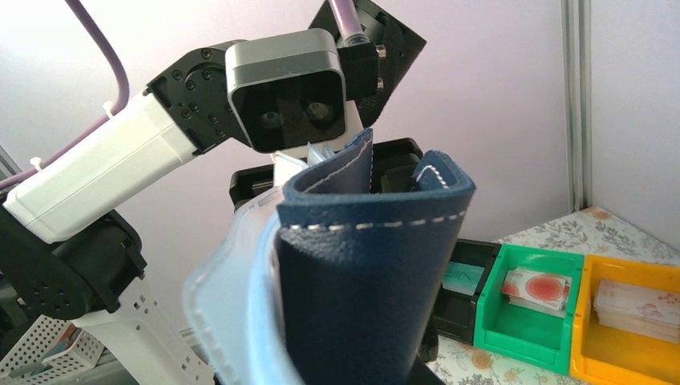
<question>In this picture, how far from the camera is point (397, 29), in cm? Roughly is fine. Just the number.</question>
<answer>20</answer>
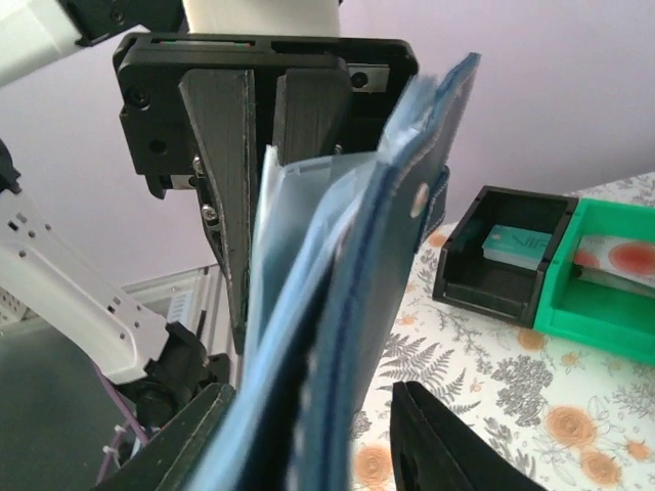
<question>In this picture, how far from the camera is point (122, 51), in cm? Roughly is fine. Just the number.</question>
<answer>14</answer>
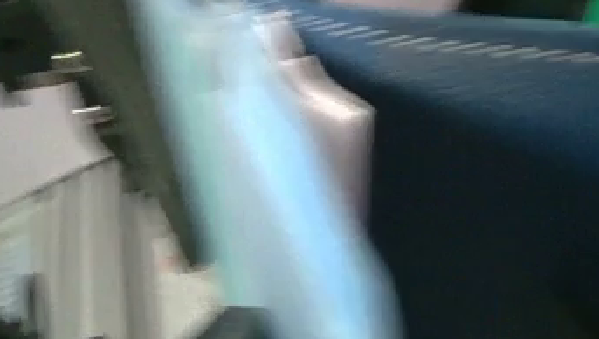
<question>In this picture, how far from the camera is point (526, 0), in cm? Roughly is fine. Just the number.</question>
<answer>61</answer>
